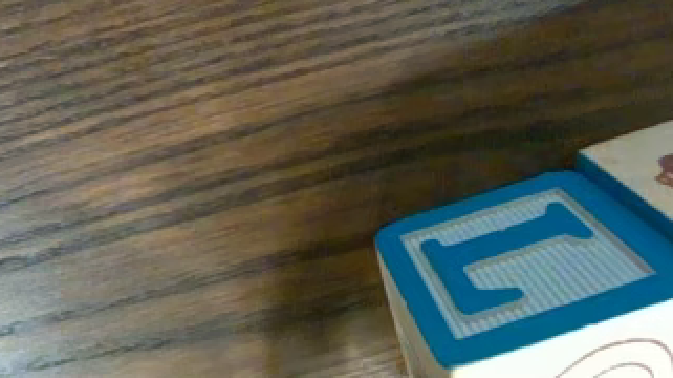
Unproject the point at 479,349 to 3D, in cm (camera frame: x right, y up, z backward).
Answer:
(1.4, -1.6, -7.0)

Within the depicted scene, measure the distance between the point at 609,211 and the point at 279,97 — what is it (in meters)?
0.043

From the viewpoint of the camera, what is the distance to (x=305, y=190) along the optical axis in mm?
91

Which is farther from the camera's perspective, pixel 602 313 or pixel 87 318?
pixel 87 318

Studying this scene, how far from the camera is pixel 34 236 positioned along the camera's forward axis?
87 mm

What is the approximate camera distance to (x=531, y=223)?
0.085 m

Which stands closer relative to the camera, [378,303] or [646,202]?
[646,202]

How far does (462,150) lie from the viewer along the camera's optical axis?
0.092 m

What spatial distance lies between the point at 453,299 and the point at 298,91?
0.103 ft

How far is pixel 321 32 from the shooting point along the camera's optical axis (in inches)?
3.26

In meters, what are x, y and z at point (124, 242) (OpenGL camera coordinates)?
(-0.028, -0.007, -0.089)

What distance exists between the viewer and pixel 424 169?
9.3 cm

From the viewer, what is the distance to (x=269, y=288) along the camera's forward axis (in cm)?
9.6

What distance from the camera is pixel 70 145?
0.083m

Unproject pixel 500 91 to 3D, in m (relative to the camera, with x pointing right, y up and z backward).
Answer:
(0.022, 0.013, -0.090)

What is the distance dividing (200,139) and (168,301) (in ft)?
0.078

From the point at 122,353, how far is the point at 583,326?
0.204 feet

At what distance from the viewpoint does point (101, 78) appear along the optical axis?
0.081 metres

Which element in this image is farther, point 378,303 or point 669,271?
point 378,303
